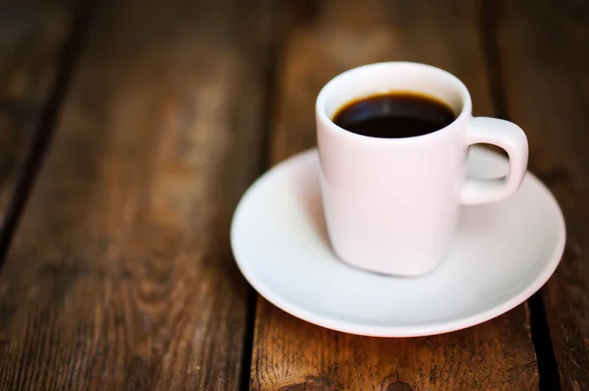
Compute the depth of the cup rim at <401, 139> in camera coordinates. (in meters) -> Depth: 0.351 m.
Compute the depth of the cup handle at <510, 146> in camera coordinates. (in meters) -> Depth: 0.360 m.
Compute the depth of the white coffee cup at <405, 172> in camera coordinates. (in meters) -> Depth: 0.357 m.
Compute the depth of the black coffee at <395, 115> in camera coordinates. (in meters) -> Depth: 0.391 m.
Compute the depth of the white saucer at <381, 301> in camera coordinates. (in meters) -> Depth: 0.375 m.
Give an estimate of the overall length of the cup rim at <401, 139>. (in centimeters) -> That's around 5.6 cm.
